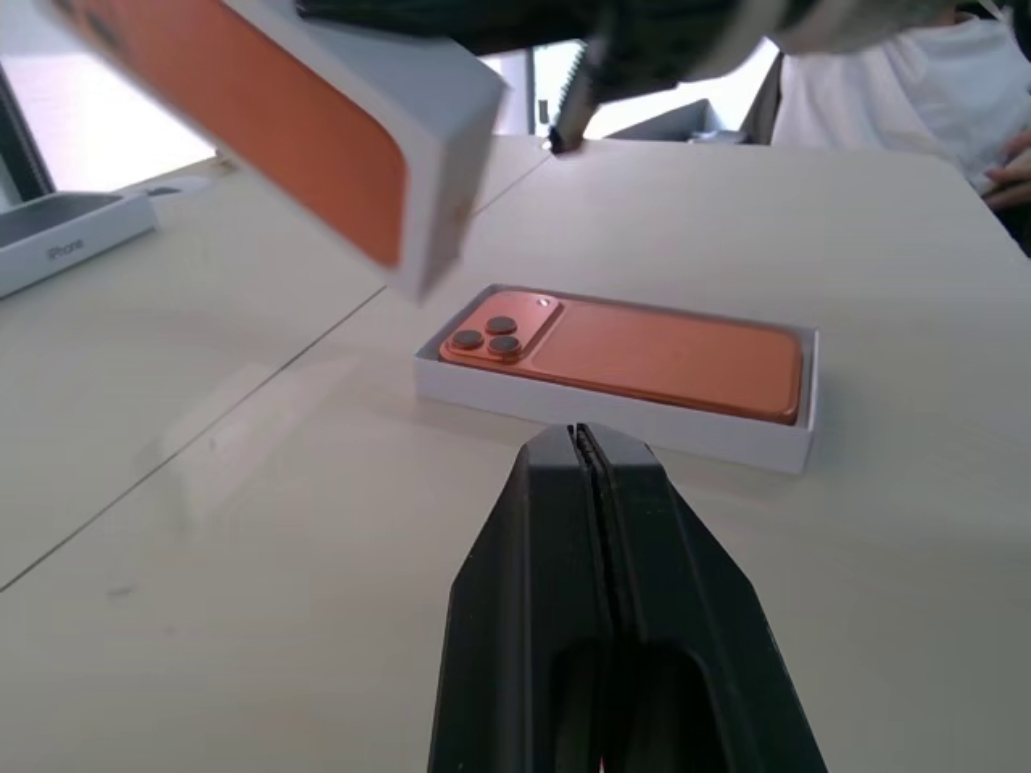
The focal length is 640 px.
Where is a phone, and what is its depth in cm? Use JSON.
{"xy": [688, 361], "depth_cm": 27.8}
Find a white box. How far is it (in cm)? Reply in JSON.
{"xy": [761, 443], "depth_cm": 24.7}
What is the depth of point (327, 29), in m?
0.143
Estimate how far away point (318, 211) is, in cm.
16.4
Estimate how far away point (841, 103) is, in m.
0.987
